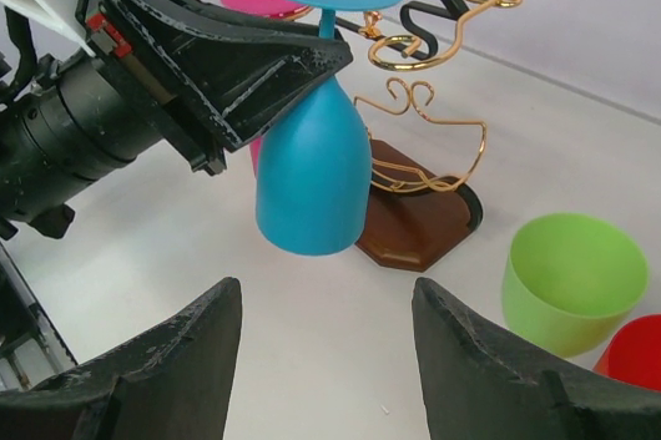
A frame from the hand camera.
If x were measured rightward from the left edge, which of the green cup and the image centre would have the higher x, the centre or the object?
the object
Going by the picture, should the green cup be shifted left or right to make it more off-centre?
right
